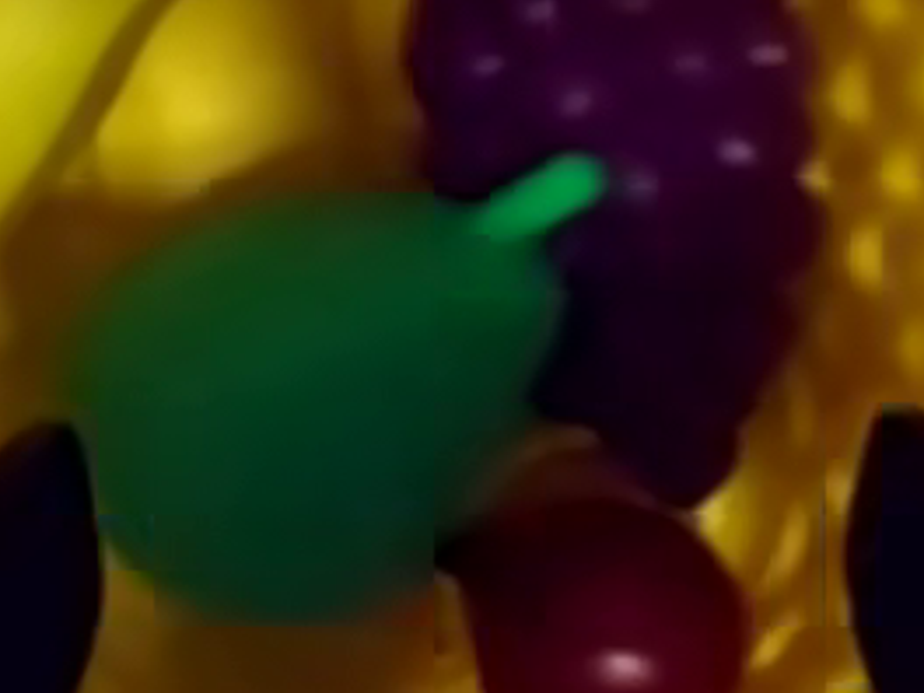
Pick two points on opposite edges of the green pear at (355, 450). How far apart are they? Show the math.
Actual size: about 5.7 cm
Edge pixels: (320, 197), (377, 599)
Apparent size = sqrt((377 - 320)^2 + (599 - 197)^2) = 406 px
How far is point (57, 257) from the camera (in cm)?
19.9
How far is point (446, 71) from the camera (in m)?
0.197
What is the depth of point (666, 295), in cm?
19.9
